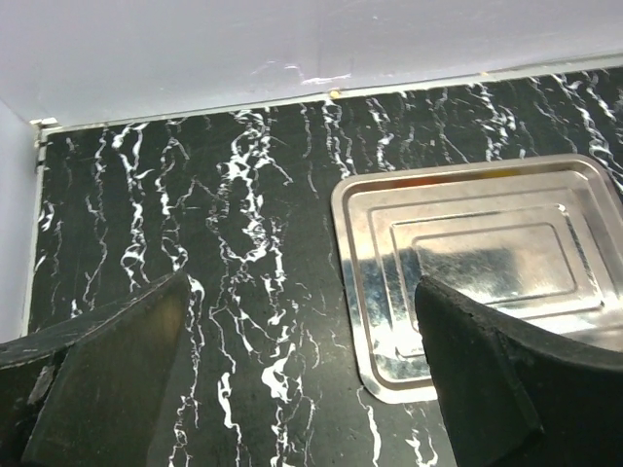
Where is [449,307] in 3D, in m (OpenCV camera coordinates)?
(0.044, 0.022, 0.115)

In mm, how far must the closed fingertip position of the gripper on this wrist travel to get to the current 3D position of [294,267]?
287

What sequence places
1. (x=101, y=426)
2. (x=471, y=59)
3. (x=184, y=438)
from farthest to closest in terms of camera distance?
1. (x=471, y=59)
2. (x=184, y=438)
3. (x=101, y=426)

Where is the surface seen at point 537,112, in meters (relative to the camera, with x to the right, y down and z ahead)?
(0.322, -0.170, 0.521)

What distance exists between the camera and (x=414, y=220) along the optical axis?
1.502 feet

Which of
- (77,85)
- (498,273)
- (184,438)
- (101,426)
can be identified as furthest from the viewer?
(77,85)

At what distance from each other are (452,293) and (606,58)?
655 mm

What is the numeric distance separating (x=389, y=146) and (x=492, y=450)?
0.45 metres

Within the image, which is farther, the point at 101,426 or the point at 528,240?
the point at 528,240

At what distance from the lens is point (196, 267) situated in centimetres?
43.4

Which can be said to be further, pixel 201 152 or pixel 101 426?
pixel 201 152

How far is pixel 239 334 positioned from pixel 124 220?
0.20 metres

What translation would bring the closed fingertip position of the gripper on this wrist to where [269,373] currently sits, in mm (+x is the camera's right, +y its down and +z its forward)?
(-35, 123, 244)

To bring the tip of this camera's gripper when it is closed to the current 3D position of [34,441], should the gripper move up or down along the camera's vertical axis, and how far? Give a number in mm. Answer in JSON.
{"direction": "down", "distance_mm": 18}

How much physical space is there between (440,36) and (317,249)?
12.83 inches

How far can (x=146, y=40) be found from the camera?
16.83 inches

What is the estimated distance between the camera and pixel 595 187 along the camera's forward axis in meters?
0.47

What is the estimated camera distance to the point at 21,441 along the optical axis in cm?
6.6

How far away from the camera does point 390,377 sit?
39.2cm

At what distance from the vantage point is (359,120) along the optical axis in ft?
1.68

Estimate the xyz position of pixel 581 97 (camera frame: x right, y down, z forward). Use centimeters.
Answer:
(39.0, -19.4, 53.1)

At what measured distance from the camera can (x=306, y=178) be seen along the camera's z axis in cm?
47.8

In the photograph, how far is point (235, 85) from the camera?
0.51 metres

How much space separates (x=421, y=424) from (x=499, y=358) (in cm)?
34.1

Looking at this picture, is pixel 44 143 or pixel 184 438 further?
pixel 44 143

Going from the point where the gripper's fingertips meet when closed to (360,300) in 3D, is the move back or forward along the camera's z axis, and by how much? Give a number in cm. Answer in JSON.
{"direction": "forward", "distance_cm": 26.8}

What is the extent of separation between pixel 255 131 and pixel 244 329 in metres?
0.26
